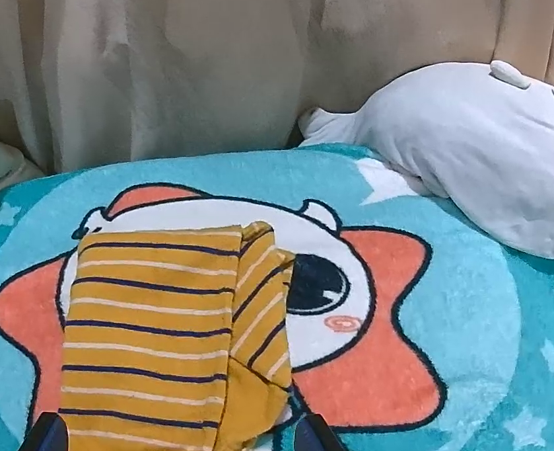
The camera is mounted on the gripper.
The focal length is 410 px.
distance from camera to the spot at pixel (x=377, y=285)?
The spot at pixel (x=377, y=285) has a depth from the camera of 16.9 inches.

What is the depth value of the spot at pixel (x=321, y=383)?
Relative to the camera, the spot at pixel (x=321, y=383) sits at a depth of 14.4 inches.

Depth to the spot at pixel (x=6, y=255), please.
The estimated depth of the spot at pixel (x=6, y=255) from the camera is 17.6 inches.

